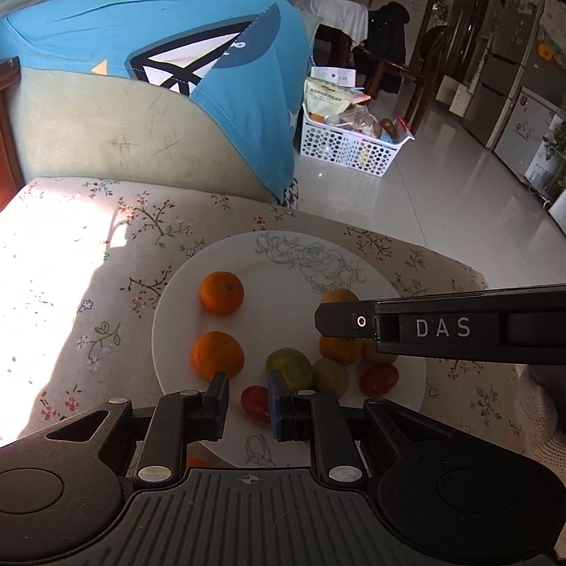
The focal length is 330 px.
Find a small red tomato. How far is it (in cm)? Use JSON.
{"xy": [377, 380], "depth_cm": 20.4}
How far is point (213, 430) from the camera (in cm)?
9.8
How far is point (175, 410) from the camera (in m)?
0.090
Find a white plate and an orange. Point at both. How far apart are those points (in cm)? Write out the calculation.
White plate: at (285, 272), depth ≈ 26.8 cm
Orange: at (215, 352), depth ≈ 19.2 cm
Gap across the image ≈ 7.4 cm
Depth gap = 26.8 - 19.2 = 7.6 cm
Distance = √(gap across the image² + depth gap²) = √(7.4² + 7.6²) = 10.6 cm
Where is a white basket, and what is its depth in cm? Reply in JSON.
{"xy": [333, 144], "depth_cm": 105.3}
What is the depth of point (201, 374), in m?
0.195
